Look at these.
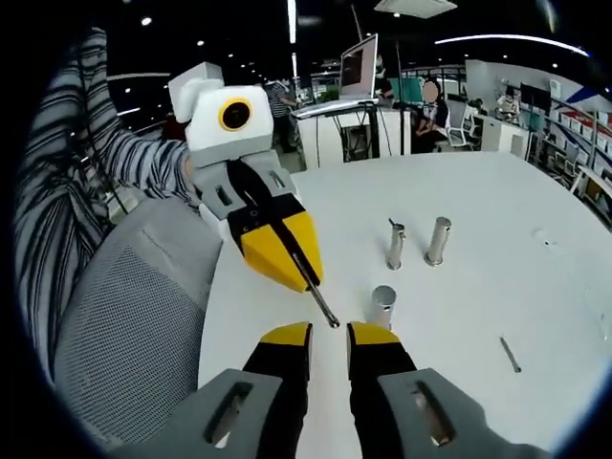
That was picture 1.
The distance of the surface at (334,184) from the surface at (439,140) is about 220 centimeters.
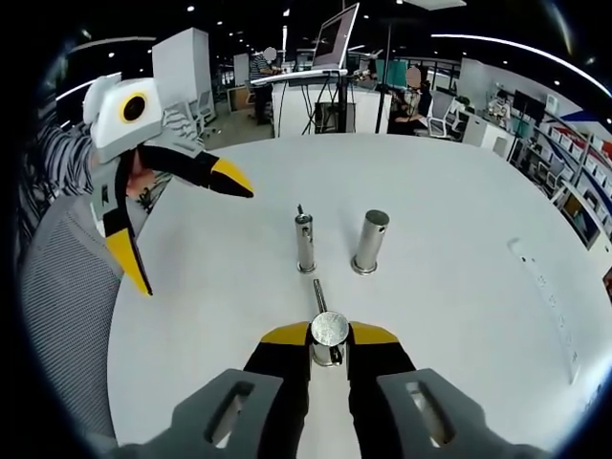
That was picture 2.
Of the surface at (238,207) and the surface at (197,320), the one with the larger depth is the surface at (238,207).
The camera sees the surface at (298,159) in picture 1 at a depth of 322 centimeters.
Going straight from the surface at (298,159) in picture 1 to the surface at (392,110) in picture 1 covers 186 centimeters.
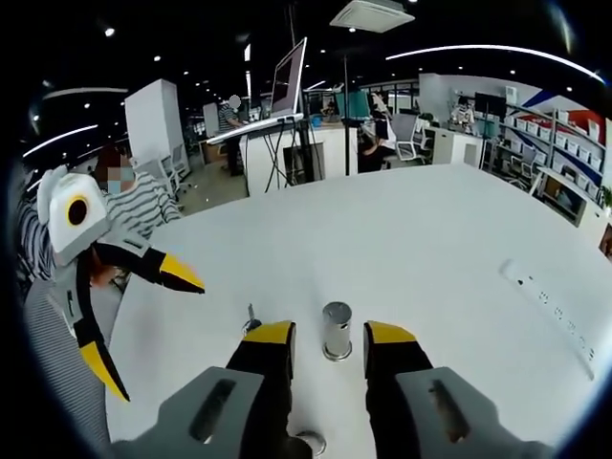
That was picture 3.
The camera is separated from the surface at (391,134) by 203 centimeters.
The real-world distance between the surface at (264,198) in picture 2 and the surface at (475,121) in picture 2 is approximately 347 centimeters.
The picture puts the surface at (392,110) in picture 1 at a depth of 170 centimeters.
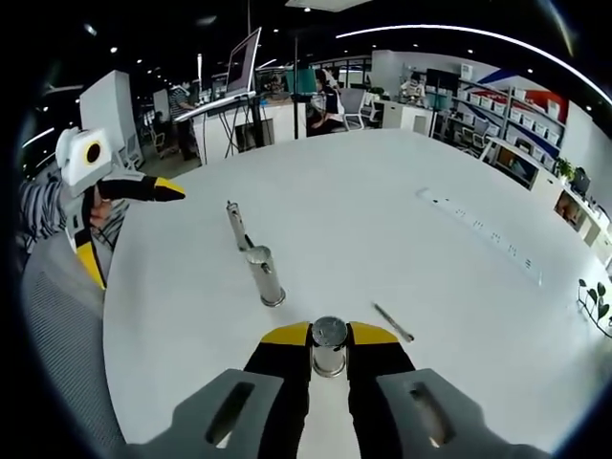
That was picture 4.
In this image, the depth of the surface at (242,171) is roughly 43 centimeters.
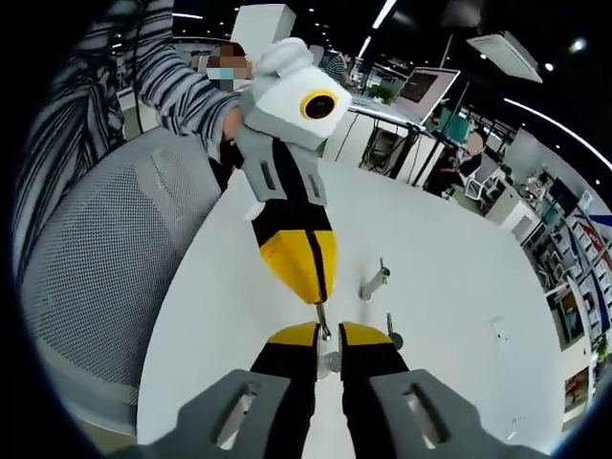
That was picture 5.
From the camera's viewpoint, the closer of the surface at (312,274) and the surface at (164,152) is the surface at (312,274).
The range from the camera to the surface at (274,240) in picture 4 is 26 centimeters.
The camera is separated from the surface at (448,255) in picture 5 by 38 centimeters.
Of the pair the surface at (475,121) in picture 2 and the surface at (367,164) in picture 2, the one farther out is the surface at (475,121) in picture 2.
